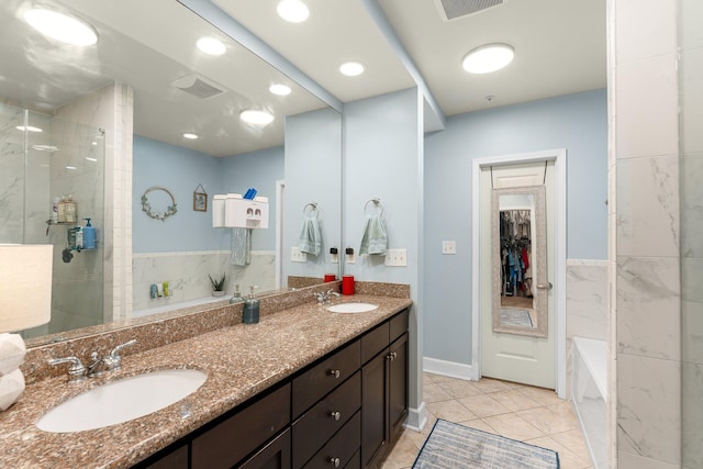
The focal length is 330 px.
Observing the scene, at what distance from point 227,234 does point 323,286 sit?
0.91 metres

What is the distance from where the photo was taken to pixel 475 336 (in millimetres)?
3002

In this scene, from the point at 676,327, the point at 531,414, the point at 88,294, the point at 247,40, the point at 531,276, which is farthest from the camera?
the point at 531,276

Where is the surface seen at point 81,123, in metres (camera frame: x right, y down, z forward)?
(-0.90, -0.37, 1.09)

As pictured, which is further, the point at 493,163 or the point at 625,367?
the point at 493,163

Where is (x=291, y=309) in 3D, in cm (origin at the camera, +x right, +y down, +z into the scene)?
(-37, 46, 201)

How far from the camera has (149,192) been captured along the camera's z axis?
1.32 metres

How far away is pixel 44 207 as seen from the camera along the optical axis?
991mm

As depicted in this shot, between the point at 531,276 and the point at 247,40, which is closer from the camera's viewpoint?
the point at 247,40

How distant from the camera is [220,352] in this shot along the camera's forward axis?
1.20m

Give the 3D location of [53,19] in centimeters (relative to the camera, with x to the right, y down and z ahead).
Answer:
(-96, -70, 106)

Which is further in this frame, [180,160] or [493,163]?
[493,163]

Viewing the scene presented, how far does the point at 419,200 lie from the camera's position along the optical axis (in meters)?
2.33

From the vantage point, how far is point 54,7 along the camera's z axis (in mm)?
1058

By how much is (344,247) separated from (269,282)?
784 millimetres

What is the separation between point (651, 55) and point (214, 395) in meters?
1.53

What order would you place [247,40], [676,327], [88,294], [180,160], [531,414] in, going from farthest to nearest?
[531,414], [247,40], [180,160], [88,294], [676,327]

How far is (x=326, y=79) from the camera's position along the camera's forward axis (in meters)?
2.24

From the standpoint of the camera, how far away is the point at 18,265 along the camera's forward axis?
78cm

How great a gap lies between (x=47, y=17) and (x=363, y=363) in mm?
1755

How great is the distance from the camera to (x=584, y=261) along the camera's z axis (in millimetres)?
2613

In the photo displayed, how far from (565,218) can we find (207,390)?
2854 millimetres

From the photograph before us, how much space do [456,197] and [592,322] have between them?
148 cm
